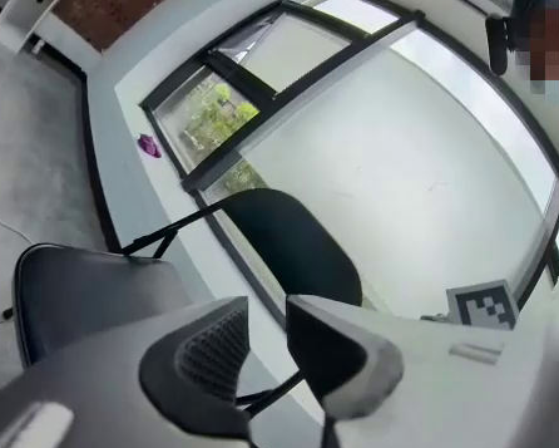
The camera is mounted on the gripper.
- From where this photo was taken, how far away is the point at column 255, row 203? A rough figure will do.
- 0.48 m.
- From where this photo was taken, how far away is the point at column 394, row 285? A rough figure will do.
- 0.80 m.
- From where this photo was taken, how far away is the point at column 376, row 177? A rough figure will do.
- 0.84 m.
